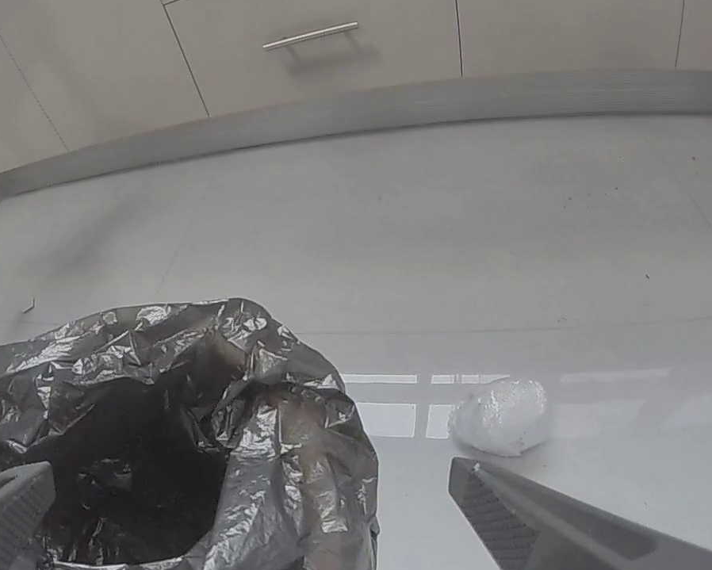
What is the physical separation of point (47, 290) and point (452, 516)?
720 millimetres

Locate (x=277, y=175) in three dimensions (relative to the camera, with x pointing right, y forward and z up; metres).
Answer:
(-0.138, 0.727, 0.201)

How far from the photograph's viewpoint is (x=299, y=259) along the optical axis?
571mm

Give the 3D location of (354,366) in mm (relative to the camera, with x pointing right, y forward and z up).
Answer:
(0, 451, -89)

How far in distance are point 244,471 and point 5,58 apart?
3.092 ft

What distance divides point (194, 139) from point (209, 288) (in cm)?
41.4

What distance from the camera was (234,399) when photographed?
0.520 ft

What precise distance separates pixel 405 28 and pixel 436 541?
65.5cm

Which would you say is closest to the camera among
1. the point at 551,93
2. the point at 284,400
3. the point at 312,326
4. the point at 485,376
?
the point at 284,400

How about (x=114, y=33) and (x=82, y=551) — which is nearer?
(x=82, y=551)

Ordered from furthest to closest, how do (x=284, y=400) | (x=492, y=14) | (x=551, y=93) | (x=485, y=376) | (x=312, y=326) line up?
(x=551, y=93) → (x=492, y=14) → (x=312, y=326) → (x=485, y=376) → (x=284, y=400)

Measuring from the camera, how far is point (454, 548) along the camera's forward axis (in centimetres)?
32.0

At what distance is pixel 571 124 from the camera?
705 millimetres

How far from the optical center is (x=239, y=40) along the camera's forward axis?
1.930 feet

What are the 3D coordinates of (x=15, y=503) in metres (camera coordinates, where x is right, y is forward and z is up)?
(-0.065, 0.058, -0.046)

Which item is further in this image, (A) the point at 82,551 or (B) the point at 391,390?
(B) the point at 391,390

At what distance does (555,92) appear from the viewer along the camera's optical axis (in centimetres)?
68.0

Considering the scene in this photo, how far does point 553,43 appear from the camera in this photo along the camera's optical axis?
57.8 cm

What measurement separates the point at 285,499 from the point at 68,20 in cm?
82.6

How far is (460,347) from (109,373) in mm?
372

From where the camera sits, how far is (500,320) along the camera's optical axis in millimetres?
466

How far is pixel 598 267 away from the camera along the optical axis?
0.49 m
